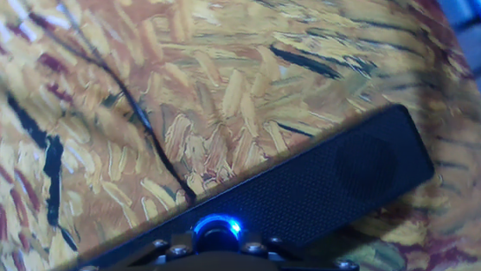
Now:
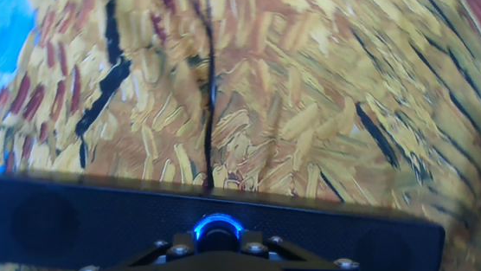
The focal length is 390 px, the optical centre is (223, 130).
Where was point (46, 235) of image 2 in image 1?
out of view
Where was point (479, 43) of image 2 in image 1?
out of view
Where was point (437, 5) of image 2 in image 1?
out of view
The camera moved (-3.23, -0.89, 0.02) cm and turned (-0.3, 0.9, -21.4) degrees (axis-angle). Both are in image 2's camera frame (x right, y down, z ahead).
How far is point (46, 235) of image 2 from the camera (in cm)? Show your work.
Match in image 1: out of view, so can't triangulate
Estimated depth ~ 25.3 cm
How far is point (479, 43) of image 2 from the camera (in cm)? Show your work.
Match in image 1: out of view, so can't triangulate
Estimated depth ~ 32.8 cm
